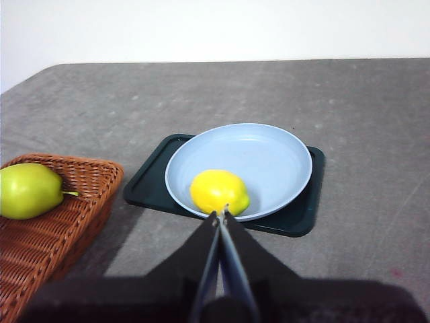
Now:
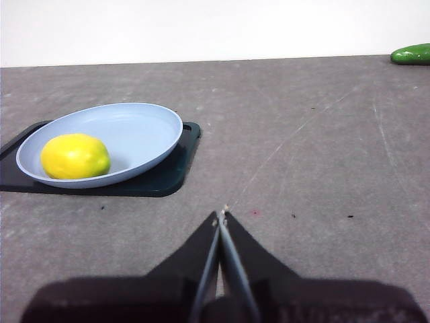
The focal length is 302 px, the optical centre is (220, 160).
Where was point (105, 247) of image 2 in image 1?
hidden
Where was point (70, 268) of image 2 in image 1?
hidden
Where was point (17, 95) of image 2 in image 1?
[143, 99]
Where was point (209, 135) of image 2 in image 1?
[334, 164]
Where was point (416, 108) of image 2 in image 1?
out of view
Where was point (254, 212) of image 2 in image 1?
[395, 273]
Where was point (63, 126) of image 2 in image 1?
[195, 147]
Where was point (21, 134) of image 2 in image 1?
[158, 148]
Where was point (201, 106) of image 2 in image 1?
[320, 124]
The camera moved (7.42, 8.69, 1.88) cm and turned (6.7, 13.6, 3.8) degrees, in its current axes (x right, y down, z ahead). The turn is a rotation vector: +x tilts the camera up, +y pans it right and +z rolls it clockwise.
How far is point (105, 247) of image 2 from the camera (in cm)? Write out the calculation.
Same point in image 1: hidden, so can't triangulate
Depth by eye ≈ 27.7 cm
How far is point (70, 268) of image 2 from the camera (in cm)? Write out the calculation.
Same point in image 1: hidden, so can't triangulate
Depth by eye ≈ 25.9 cm
